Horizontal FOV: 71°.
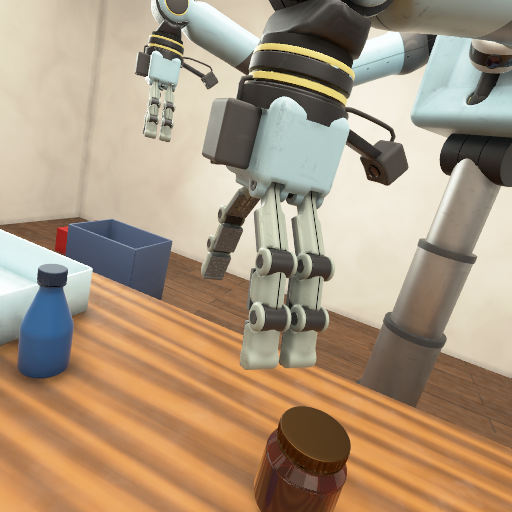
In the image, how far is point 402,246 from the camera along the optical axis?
8.761 ft

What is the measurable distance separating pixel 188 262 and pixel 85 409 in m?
2.813

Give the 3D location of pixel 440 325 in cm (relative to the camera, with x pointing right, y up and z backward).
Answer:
(41.0, -15.4, -80.2)

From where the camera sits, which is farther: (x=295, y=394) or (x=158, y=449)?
(x=295, y=394)

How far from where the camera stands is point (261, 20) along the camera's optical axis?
2.727 meters

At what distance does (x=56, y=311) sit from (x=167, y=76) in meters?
0.452

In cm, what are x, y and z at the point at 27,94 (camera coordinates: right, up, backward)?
(-177.8, 125.7, -280.8)

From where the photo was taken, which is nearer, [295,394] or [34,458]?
[34,458]

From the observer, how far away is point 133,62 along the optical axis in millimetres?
3161

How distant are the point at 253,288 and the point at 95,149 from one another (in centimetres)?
376.1

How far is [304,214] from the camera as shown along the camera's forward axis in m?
0.216

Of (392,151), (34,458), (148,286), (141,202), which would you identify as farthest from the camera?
(141,202)

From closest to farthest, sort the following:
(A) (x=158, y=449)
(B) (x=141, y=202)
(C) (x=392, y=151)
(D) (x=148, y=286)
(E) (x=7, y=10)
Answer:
(C) (x=392, y=151) → (A) (x=158, y=449) → (D) (x=148, y=286) → (E) (x=7, y=10) → (B) (x=141, y=202)

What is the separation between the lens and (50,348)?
0.443 m

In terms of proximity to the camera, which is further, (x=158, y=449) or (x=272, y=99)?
(x=158, y=449)

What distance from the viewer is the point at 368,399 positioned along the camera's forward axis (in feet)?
1.929

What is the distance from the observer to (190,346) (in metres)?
0.606

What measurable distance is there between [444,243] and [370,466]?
19.72 inches

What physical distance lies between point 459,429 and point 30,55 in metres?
3.467

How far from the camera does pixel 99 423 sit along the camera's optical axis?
41.2cm

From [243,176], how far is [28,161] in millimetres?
3425

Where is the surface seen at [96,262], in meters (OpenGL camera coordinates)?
(-0.905, -0.037, -2.046)

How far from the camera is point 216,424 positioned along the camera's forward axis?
1.491ft
